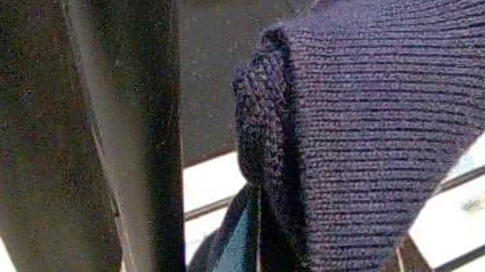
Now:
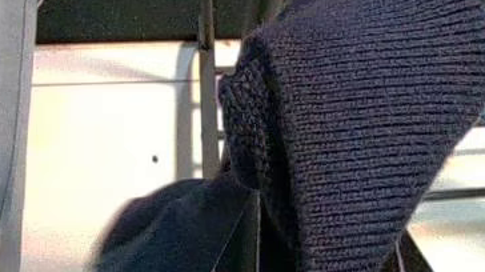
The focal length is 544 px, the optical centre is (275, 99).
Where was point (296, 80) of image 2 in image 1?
moved
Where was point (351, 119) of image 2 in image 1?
moved
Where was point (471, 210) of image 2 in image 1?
out of view
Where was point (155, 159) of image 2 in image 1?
out of view
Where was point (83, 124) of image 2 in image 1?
out of view
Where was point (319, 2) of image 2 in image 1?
on the gripper
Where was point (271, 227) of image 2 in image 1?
on the gripper
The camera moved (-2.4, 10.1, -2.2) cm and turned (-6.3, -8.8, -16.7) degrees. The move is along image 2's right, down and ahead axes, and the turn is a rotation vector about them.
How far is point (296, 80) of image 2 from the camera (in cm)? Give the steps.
Match in image 1: it moved, so can't triangulate
Estimated depth ≈ 7.4 cm
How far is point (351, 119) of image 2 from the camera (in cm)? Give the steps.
Match in image 1: it moved, so can't triangulate
Estimated depth ≈ 7.0 cm
